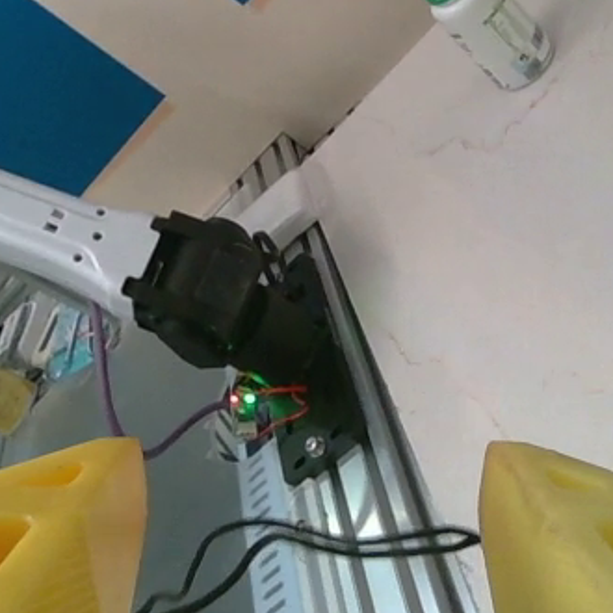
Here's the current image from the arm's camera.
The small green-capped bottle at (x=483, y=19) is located 0.446 m from the end effector's fingertips.
